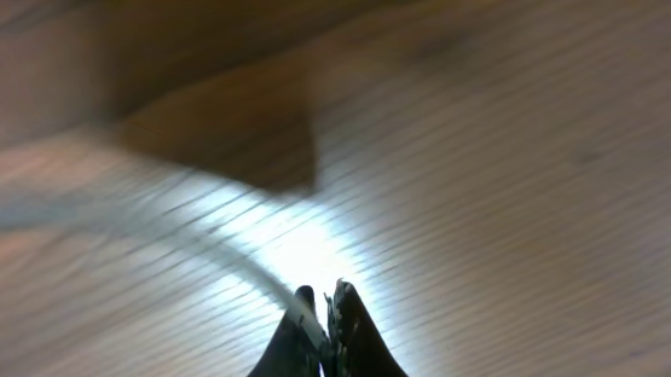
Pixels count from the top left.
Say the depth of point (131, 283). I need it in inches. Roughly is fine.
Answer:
5in.
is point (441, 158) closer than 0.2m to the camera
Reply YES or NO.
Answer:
YES.
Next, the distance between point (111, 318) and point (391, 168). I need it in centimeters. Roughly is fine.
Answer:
10cm.
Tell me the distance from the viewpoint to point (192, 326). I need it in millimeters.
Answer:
130mm.
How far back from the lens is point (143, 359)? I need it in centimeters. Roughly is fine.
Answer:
13cm.
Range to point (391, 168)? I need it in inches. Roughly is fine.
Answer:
5in.
